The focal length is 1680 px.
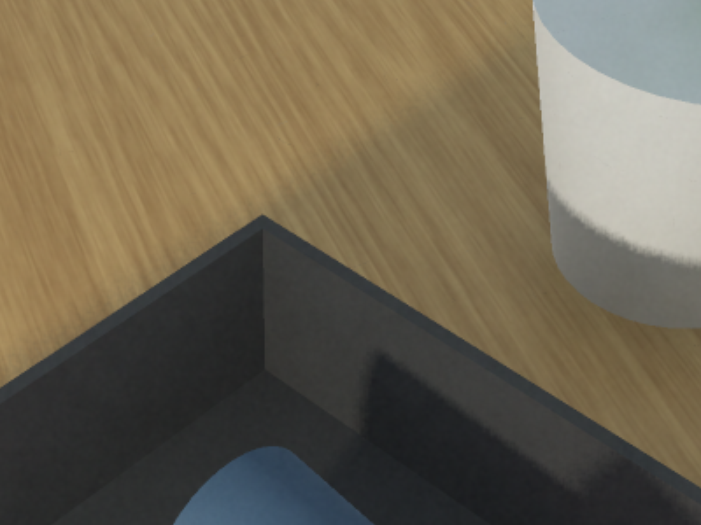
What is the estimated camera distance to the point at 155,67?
2.650 ft

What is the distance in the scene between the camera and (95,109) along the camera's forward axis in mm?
782

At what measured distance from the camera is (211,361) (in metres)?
0.621

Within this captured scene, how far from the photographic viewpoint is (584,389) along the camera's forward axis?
0.653m

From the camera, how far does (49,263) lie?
2.300 ft
